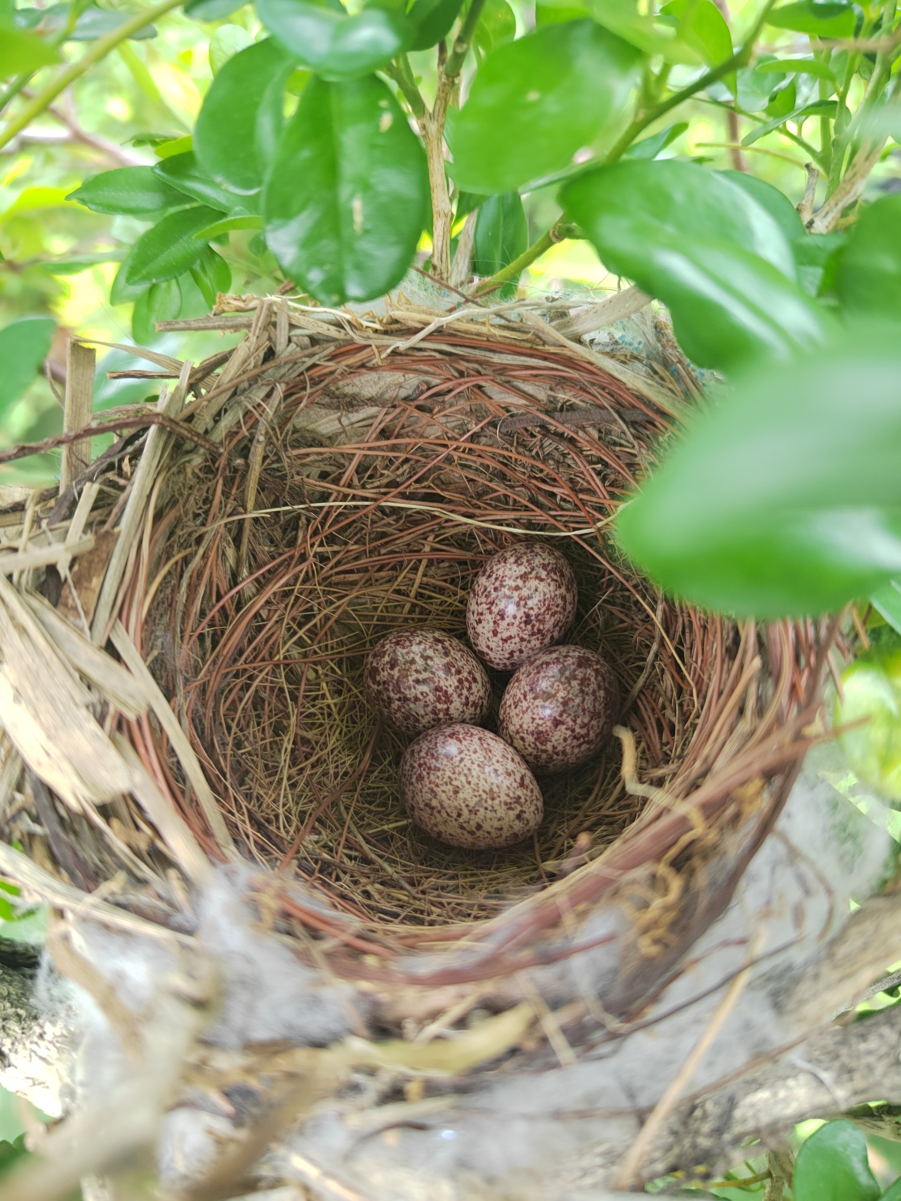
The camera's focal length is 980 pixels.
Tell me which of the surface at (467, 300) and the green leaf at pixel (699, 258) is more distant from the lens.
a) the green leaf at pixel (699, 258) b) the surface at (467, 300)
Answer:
b
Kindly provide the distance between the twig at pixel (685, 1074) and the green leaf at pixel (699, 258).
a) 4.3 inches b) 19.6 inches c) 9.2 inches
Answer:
a
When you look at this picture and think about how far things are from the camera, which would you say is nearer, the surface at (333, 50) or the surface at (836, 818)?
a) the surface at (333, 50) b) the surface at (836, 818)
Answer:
a
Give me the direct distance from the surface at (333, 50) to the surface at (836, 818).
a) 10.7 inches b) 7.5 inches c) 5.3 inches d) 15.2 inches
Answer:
c
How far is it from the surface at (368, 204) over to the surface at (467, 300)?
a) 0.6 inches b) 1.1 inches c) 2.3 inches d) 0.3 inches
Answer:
c
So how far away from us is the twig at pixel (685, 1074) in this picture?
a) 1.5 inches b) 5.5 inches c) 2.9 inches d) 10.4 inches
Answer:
b
